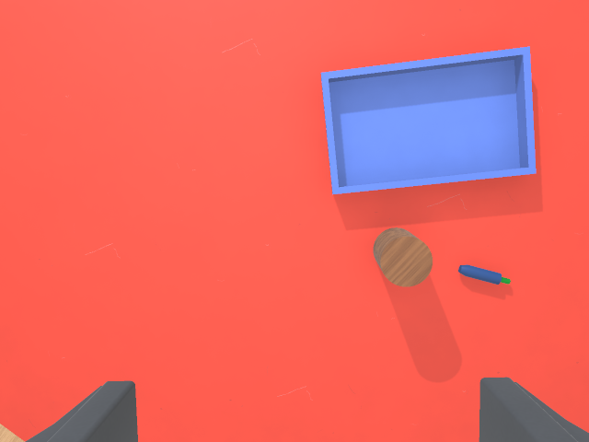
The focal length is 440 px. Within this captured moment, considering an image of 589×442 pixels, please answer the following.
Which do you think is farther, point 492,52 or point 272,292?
point 272,292

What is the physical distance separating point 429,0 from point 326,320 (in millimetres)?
332

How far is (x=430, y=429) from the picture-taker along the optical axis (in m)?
0.467

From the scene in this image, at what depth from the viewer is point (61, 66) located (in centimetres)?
45.0

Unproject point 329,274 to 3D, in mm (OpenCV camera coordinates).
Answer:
(37, 56, 456)

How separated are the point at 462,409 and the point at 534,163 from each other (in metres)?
0.262

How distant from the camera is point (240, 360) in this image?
47.3 centimetres

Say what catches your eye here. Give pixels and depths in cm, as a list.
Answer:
- plug (482,274): 43.3 cm
- cylinder (402,257): 38.8 cm
- tray (430,121): 42.9 cm

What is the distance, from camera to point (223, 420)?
48.2cm

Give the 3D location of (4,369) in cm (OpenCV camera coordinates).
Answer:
(-32.7, 16.7, 49.3)

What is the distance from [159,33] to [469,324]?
432mm

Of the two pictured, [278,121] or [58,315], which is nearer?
[278,121]

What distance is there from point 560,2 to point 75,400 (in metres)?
0.644

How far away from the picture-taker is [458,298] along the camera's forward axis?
45.0cm

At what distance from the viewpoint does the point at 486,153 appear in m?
0.429

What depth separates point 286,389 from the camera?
47.3cm

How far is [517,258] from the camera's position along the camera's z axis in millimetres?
441
